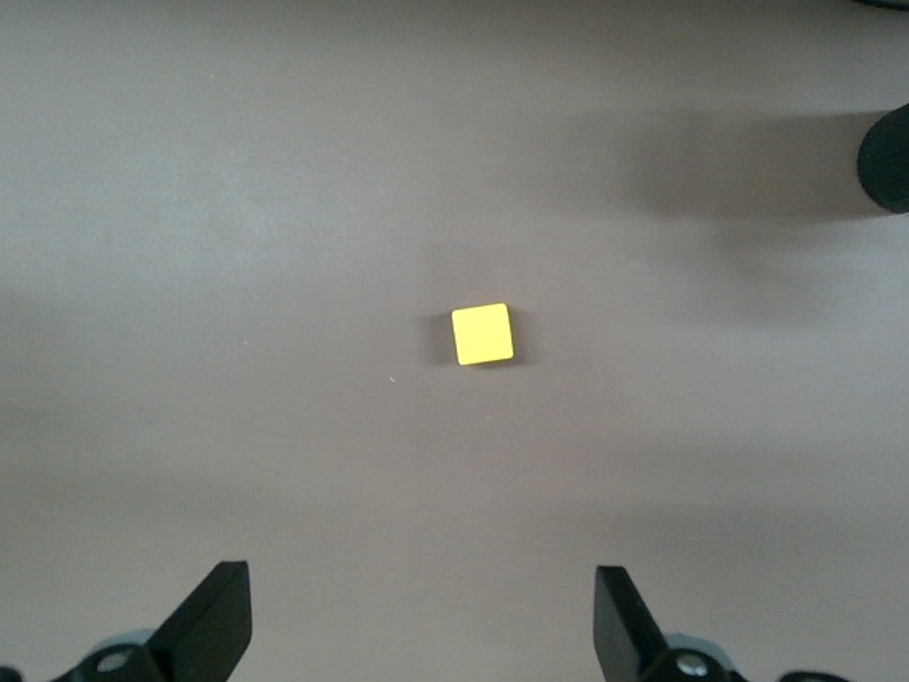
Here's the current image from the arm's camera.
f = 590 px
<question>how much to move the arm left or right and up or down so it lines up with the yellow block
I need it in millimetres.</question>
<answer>right by 28 millimetres / up by 53 millimetres</answer>
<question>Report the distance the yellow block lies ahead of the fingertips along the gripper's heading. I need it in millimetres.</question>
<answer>371 millimetres</answer>
